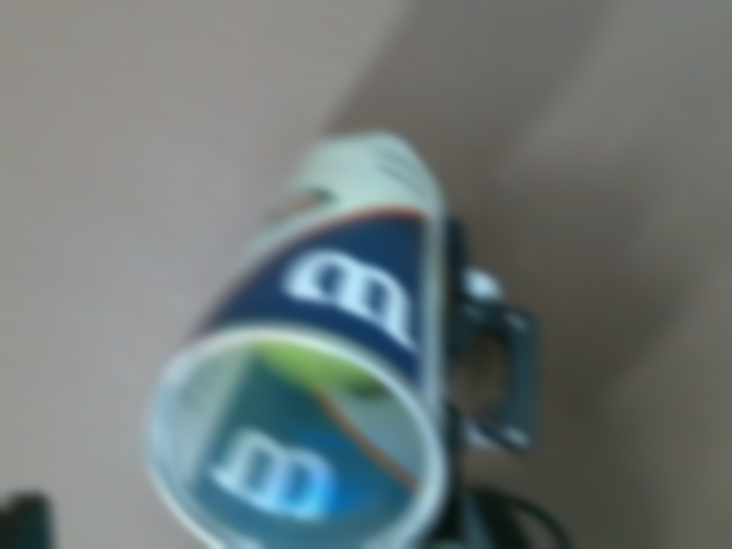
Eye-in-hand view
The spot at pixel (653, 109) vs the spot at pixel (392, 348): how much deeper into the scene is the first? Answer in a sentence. From the camera, the spot at pixel (653, 109) is more distant than the spot at pixel (392, 348) by 6.3 inches.
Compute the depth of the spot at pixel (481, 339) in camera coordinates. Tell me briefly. The spot at pixel (481, 339) sits 14.8 inches from the camera.
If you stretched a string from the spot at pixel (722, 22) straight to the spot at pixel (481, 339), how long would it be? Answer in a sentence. In the real scene, the spot at pixel (722, 22) and the spot at pixel (481, 339) are separated by 7.2 inches, point to point.
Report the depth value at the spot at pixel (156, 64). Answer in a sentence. Measured from the camera, the spot at pixel (156, 64) is 13.1 inches away.
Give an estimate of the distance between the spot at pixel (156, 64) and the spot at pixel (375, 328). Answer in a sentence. The spot at pixel (156, 64) and the spot at pixel (375, 328) are 8.9 inches apart.
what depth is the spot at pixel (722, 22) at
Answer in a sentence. The camera is separated from the spot at pixel (722, 22) by 12.3 inches.
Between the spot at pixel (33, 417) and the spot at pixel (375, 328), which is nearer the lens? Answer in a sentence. Between the spot at pixel (375, 328) and the spot at pixel (33, 417), the one more in the foreground is the spot at pixel (375, 328).
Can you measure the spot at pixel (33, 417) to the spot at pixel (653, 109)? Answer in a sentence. Taking depth into account, the spot at pixel (33, 417) and the spot at pixel (653, 109) are 15.4 inches apart.
